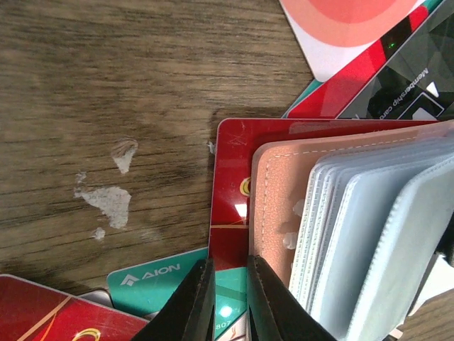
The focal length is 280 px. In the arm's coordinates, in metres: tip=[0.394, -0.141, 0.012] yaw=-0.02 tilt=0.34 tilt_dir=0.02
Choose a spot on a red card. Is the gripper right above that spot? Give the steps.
Red card: at (37, 312)
Spot straight below the gripper: (229, 269)
Offset right in the image: about -0.058 m
Offset up in the image: about 0.003 m
Image right, in the arm's axes = (cos(yaw), sin(yaw)) = (cos(-0.02), sin(-0.02)) = (1.000, -0.020)
Image up, in the arm's axes = (-sin(yaw), cos(yaw)) = (0.020, 1.000)
Move = offset right * image right + offset up * image up = -0.058 * (1.000, -0.020) + 0.003 * (0.020, 1.000) = (-0.058, 0.004) m
Target = tip + move = (0.394, -0.141) + (-0.058, 0.004) = (0.336, -0.137) m
Distance to move = sqrt((-0.058)^2 + 0.004^2) = 0.058 m
Lined up (within 0.02 m)? 0.058 >= 0.02, so no
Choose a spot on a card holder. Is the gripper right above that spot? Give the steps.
Card holder: at (418, 200)
Spot straight below the gripper: (229, 269)
Offset right in the image: about 0.056 m
Offset up in the image: about 0.026 m
Image right, in the arm's axes = (cos(yaw), sin(yaw)) = (cos(-0.02), sin(-0.02)) = (1.000, -0.020)
Image up, in the arm's axes = (-sin(yaw), cos(yaw)) = (0.020, 1.000)
Move = offset right * image right + offset up * image up = 0.056 * (1.000, -0.020) + 0.026 * (0.020, 1.000) = (0.057, 0.025) m
Target = tip + move = (0.394, -0.141) + (0.057, 0.025) = (0.451, -0.116) m
Distance to move = sqrt(0.057^2 + 0.025^2) = 0.062 m
Lined up (within 0.02 m)? 0.062 >= 0.02, so no
